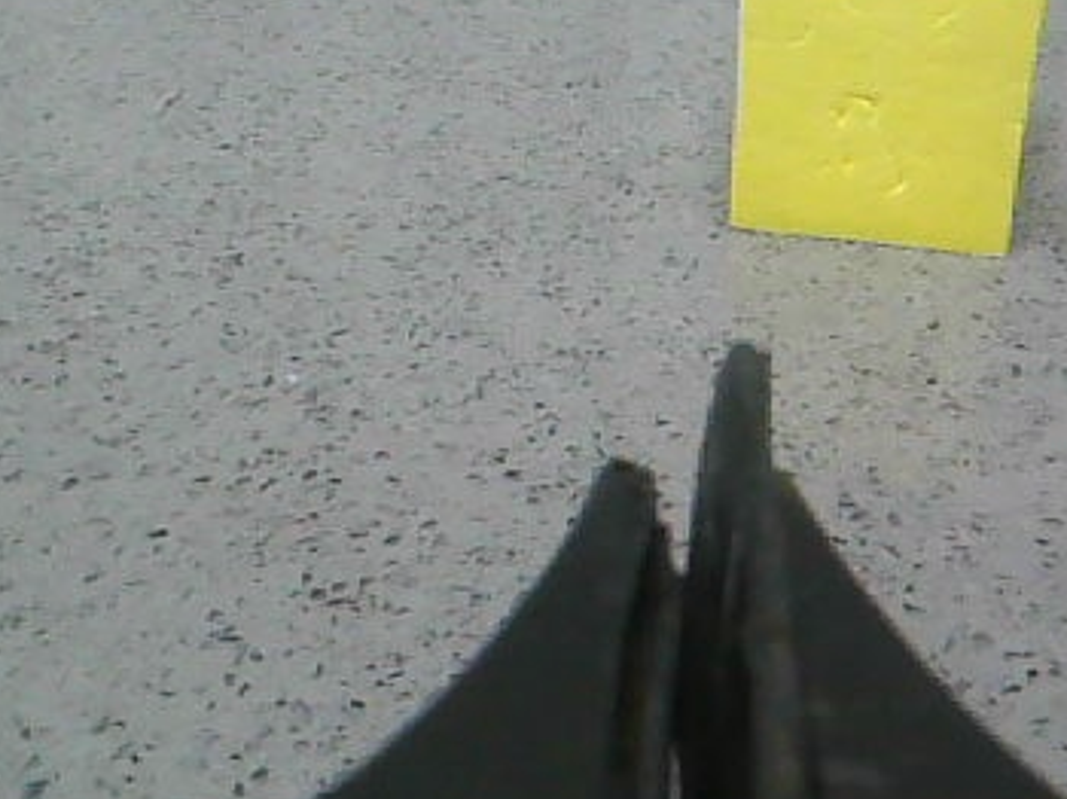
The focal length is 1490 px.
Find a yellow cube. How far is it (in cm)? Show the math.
Pixel: (894, 4)
Edges: (743, 56), (1032, 78)
Size in pixels = √((1032 - 743)² + (78 - 56)²) = 290 px
Actual size ≈ 5.8 cm
Depth = focal length · actual size / size in pixels = 1490 · 5.8 / 290 = 29.8 cm
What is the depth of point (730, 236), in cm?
32.3
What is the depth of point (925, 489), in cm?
24.5
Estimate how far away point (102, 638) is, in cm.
21.0
